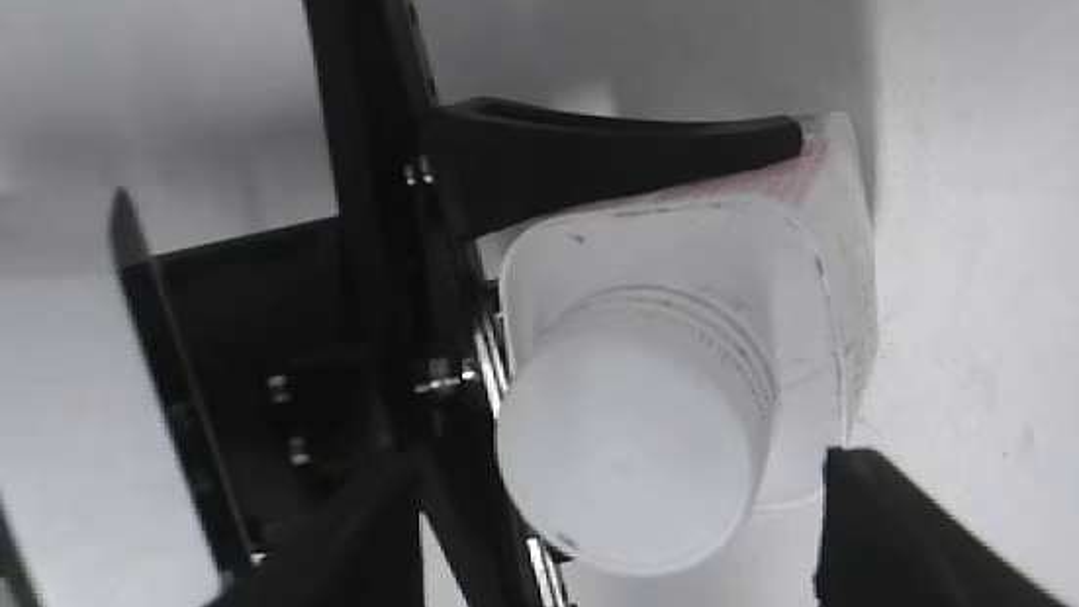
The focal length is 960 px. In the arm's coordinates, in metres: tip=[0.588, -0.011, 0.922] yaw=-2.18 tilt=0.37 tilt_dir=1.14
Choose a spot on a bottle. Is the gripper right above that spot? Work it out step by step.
Bottle: pixel (792, 290)
Going straight down, the gripper lands at: (672, 430)
Gap right in the picture ≈ 0.010 m
Gap up in the picture ≈ 0.008 m
Picture right, in the arm's axes = (cos(yaw), sin(yaw)) = (cos(-2.18), sin(-2.18)) = (-0.572, -0.820)
Picture up, in the arm's axes = (-sin(yaw), cos(yaw)) = (0.820, -0.572)
Move = gap right · picture right + gap up · picture up = 0.010 · (-0.572, -0.820) + 0.008 · (0.820, -0.572) = (0.001, -0.013) m
Target = tip + move = (0.588, -0.011) + (0.001, -0.013) = (0.589, -0.024) m
Length of the move = √(0.001² + (-0.013)²) = 0.013 m
Lined up (within 0.02 m)? 0.013 < 0.02, so yes
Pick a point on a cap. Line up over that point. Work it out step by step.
Cap: pixel (623, 445)
Going straight down, the gripper lands at: (672, 430)
Gap right in the picture ≈ -0.007 m
Gap up in the picture ≈ -0.004 m
Picture right, in the arm's axes = (cos(yaw), sin(yaw)) = (cos(-2.18), sin(-2.18)) = (-0.572, -0.820)
Picture up, in the arm's axes = (-sin(yaw), cos(yaw)) = (0.820, -0.572)
Move = gap right · picture right + gap up · picture up = -0.007 · (-0.572, -0.820) + (-0.004) · (0.820, -0.572) = (0.001, 0.008) m
Target = tip + move = (0.588, -0.011) + (0.001, 0.008) = (0.589, -0.003) m
Length of the move = √(0.001² + 0.008²) = 0.008 m
Already lined up (within 0.02 m)? 0.008 < 0.02, so yes
